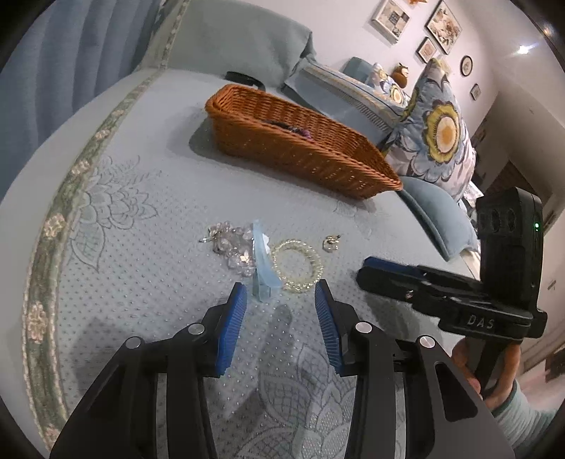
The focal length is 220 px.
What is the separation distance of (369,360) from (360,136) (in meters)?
0.42

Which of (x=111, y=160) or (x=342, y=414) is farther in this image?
(x=111, y=160)

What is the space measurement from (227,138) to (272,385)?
24.6 centimetres

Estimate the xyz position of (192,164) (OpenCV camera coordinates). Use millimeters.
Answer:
(-100, -78, 220)

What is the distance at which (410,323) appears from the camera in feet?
0.62

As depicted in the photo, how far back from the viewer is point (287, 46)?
817 millimetres

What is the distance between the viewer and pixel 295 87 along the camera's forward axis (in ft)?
2.90

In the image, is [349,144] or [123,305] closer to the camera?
[123,305]

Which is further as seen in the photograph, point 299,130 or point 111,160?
point 299,130

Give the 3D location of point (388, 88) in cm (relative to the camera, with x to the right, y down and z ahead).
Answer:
(68.1, -92.8, 104.0)

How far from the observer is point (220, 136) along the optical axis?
0.23m

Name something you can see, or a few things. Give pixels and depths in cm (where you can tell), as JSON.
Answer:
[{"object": "bed cover", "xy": [148, 254], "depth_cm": 13.3}, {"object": "pearl-like bead bracelet", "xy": [298, 265]}]

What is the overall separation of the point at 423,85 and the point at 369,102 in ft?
0.74

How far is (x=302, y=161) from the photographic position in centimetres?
25.4

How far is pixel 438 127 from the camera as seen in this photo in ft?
1.33

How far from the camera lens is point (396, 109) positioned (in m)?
0.53

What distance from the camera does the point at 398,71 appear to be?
1.18 m

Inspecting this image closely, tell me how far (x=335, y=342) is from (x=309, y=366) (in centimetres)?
7.4
